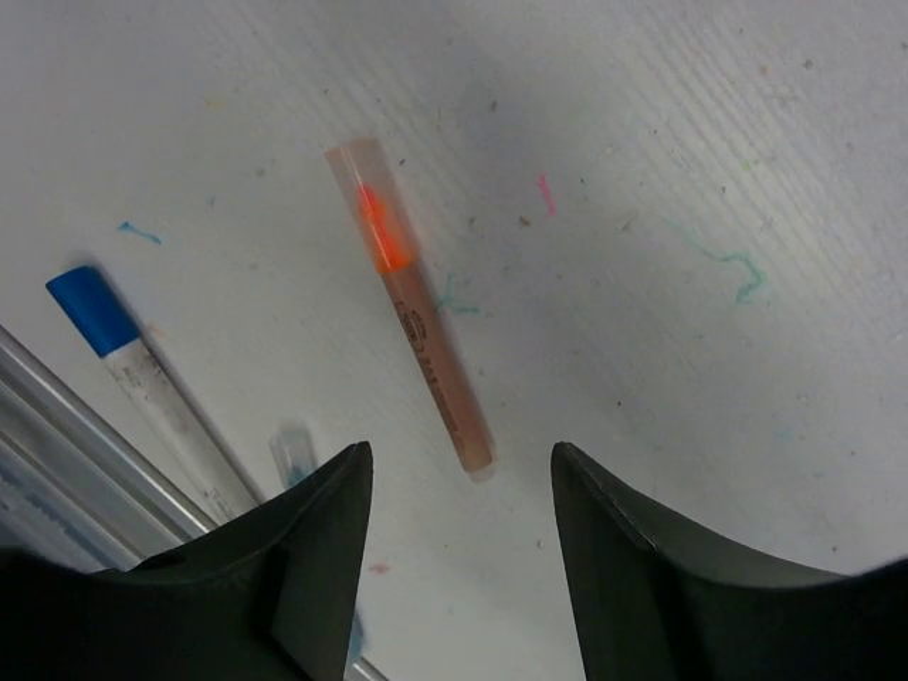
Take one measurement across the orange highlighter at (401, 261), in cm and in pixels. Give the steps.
Real size ≈ 11.9 cm
Edges: (349, 144), (492, 467)
Apparent size = √((492 − 349)² + (467 − 144)²) = 353 px
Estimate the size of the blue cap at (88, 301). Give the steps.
Real size ≈ 3.1 cm
Edges: (68, 273), (120, 347)
Apparent size = √((120 − 68)² + (347 − 273)²) = 90 px
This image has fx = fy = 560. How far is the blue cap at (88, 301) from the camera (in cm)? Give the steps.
Distance from the camera = focal length × real size ÷ apparent size = 560 × 3.1 ÷ 90 = 19.3 cm
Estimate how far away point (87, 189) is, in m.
0.190
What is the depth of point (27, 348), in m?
0.223
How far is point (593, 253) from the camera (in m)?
0.166
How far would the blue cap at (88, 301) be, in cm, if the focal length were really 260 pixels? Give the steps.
Distance from the camera = focal length × real size ÷ apparent size = 260 × 3.1 ÷ 90 = 9.0 cm
